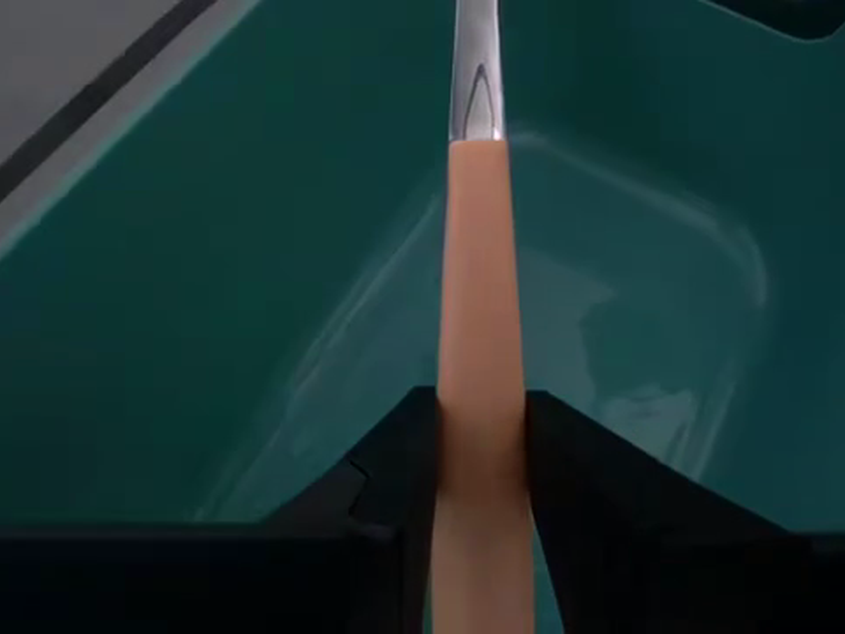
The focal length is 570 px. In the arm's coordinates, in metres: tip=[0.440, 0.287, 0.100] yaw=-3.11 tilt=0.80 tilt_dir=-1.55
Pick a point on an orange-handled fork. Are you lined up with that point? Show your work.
Orange-handled fork: pixel (477, 265)
Where the gripper would land if it went straight down: (491, 422)
Error right in the image ≈ -0.002 m
Error up in the image ≈ 0.025 m
Image right, in the arm's axes = (cos(yaw), sin(yaw)) = (cos(-3.11), sin(-3.11)) = (-1.000, -0.032)
Image up, in the arm's axes = (-sin(yaw), cos(yaw)) = (0.032, -1.000)
Move = error right * image right + error up * image up = -0.002 * (-1.000, -0.032) + 0.025 * (0.032, -1.000) = (0.003, -0.025) m
New position = tip + move = (0.440, 0.287) + (0.003, -0.025) = (0.443, 0.262) m
Length of the move = sqrt(0.003^2 + (-0.025)^2) = 0.025 m
Lined up (within 0.02 m)? 0.025 >= 0.02, so no
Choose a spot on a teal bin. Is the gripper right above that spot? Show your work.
Teal bin: pixel (136, 353)
Where the gripper would land if it went straight down: (491, 422)
Error right in the image ≈ -0.084 m
Error up in the image ≈ 0.025 m
Image right, in the arm's axes = (cos(yaw), sin(yaw)) = (cos(-3.11), sin(-3.11)) = (-1.000, -0.032)
Image up, in the arm's axes = (-sin(yaw), cos(yaw)) = (0.032, -1.000)
Move = error right * image right + error up * image up = -0.084 * (-1.000, -0.032) + 0.025 * (0.032, -1.000) = (0.085, -0.022) m
New position = tip + move = (0.440, 0.287) + (0.085, -0.022) = (0.525, 0.265) m
Length of the move = sqrt(0.085^2 + (-0.022)^2) = 0.088 m
Lined up (within 0.02 m)? 0.088 >= 0.02, so no
